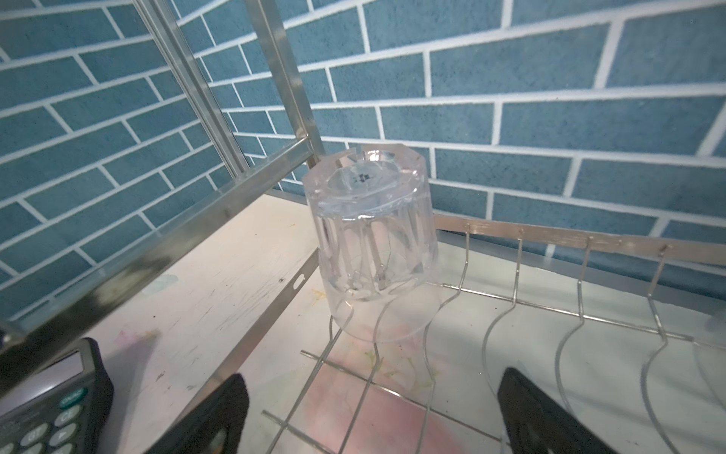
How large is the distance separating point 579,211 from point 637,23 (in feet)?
0.416

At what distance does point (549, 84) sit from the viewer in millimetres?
188

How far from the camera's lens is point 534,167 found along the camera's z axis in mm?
227

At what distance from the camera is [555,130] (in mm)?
203

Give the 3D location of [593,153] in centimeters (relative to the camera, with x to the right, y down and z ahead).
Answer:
(17.3, -6.1, 19.7)

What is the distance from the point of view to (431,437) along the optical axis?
0.536 feet

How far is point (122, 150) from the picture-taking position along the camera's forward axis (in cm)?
40.4

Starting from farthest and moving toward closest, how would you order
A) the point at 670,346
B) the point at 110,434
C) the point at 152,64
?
the point at 152,64 > the point at 110,434 > the point at 670,346

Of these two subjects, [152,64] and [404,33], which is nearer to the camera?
[404,33]

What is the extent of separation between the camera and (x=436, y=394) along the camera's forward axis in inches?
7.12

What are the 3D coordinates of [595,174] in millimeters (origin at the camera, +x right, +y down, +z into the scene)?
(181, -47, 204)

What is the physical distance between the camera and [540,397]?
0.076m

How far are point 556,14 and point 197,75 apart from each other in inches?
20.19

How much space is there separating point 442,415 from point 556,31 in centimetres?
25.1

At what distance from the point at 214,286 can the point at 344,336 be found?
19.7cm

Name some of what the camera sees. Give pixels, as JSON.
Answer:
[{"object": "central glass", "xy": [373, 243]}]

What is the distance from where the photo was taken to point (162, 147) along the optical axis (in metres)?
0.443

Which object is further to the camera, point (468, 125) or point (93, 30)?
point (93, 30)
